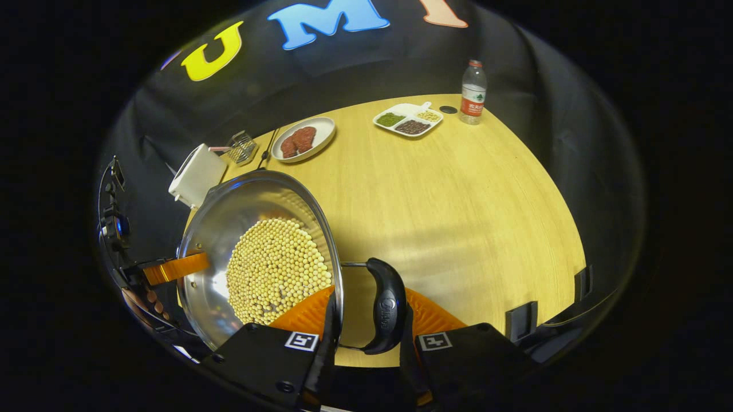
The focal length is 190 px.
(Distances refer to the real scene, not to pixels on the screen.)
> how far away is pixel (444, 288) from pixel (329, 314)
19.3 cm
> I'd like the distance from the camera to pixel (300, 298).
16.9 cm
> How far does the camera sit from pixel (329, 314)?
9.1 cm
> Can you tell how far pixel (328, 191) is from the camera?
37.0 cm
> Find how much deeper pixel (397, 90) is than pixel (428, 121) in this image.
12.6 cm
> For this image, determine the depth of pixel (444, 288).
22.3 cm
